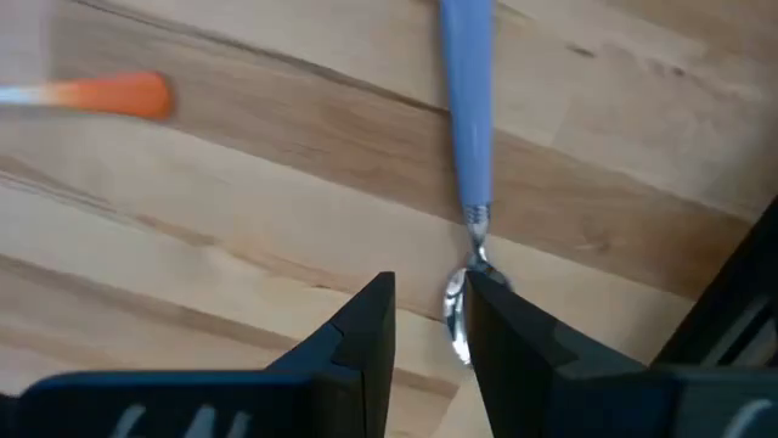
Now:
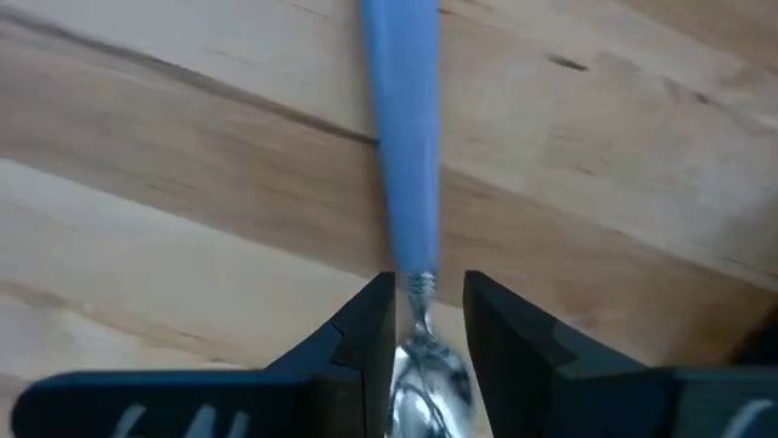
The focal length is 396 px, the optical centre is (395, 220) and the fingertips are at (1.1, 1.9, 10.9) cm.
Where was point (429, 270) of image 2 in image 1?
[484, 204]
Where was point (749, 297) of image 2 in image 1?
[730, 225]
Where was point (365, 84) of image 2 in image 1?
[440, 71]
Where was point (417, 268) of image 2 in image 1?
[475, 204]
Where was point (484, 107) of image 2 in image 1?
[522, 85]
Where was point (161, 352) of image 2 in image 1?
[279, 280]
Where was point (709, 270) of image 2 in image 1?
[694, 203]
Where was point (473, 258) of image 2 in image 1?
[516, 198]
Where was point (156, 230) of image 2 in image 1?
[286, 183]
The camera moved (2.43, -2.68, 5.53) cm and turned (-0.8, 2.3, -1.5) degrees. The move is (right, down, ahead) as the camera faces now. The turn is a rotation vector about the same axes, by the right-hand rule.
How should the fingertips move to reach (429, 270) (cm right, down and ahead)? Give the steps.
In image 1: (484, 204)
Lens distortion: small
With the camera's turn undone = (484, 204) rotated by (0.8, -2.3, 1.5) degrees = (468, 201)
Parallax in y = 201 - 270 = -69 px
Pixels from centre = 201 - 220 = -19 px
Depth = (focal length * move down - pixels from centre * move ahead) / parallax = (396 * (-2.68) - (-19) * 5.53) / (-69) = (-1061.28 - (-105.07)) / (-69) = -956.21 / (-69) = 13.9 cm
Right of the camera = (x - centre x) * depth / focal length = (429 - 395) * 13.9 / 396 = 1.2 cm
Down from the camera = (y - centre y) * depth / focal length = (270 - 220) * 13.9 / 396 = 1.8 cm
Offset = (right, down, depth) - fingertips = (1.2, 1.8, 13.9) - (1.1, 1.9, 10.9) = (0.1, -0.1, 3.0) cm
Between the fingers? no
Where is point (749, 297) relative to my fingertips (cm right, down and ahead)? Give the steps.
In image 1: (730, 225)
Lens distortion: small
With the camera's turn undone = (730, 225) rotated by (0.8, -2.3, 1.5) degrees = (703, 228)
Parallax in y = 228 - 297 = -69 px
Pixels from centre = 228 - 220 = 8 px
Depth = (focal length * move down - pixels from centre * move ahead) / parallax = (396 * (-2.68) - 8 * 5.53) / (-69) = (-1061.28 - 44.24) / (-69) = -1105.52 / (-69) = 16.0 cm
Right of the camera ~ 14.5 cm
Down from the camera ~ 3.1 cm
Offset = (right, down, depth) - fingertips = (14.5, 3.1, 16.0) - (1.1, 1.9, 10.9) = (13.4, 1.2, 5.1) cm
Between the fingers? no
